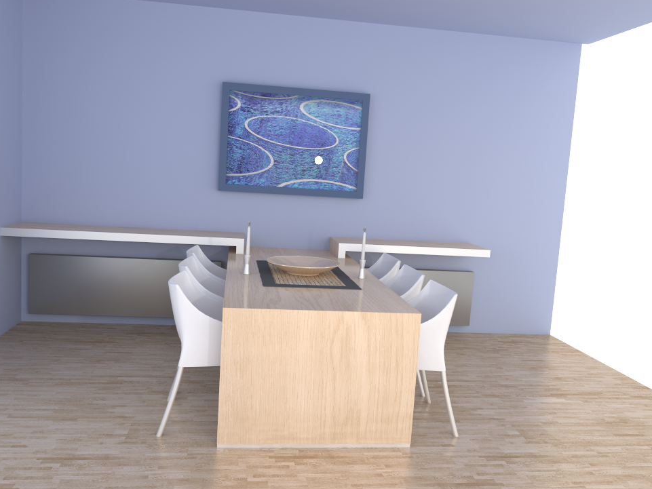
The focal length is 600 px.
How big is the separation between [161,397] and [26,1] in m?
3.37

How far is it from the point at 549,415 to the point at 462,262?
2.02 meters

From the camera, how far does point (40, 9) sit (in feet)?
15.6

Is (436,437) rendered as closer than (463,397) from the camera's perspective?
Yes

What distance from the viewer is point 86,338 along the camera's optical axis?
469 centimetres

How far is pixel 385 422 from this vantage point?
10.2ft

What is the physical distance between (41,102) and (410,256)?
3.37m

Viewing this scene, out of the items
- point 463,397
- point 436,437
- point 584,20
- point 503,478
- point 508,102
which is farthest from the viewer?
point 508,102

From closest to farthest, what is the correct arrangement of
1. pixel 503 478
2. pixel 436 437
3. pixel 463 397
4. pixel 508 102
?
1. pixel 503 478
2. pixel 436 437
3. pixel 463 397
4. pixel 508 102

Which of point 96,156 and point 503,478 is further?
point 96,156

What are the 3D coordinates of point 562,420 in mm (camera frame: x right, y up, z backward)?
(1434, -1067, -3674)

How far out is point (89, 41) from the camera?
191 inches

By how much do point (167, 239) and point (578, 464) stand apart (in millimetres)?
3207

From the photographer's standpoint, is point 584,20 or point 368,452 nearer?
point 368,452

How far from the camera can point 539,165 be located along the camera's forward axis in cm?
554

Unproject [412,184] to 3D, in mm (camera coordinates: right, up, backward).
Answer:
(777, 540, -5391)

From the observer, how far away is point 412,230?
214 inches

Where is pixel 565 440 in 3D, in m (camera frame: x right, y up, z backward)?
(1.34, -1.10, -3.38)

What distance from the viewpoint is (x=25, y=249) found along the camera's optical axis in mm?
4981

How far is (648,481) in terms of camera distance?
2.97 meters

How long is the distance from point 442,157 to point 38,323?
3.76 metres

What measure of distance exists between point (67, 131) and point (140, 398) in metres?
2.49

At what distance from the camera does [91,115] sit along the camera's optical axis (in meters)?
4.92
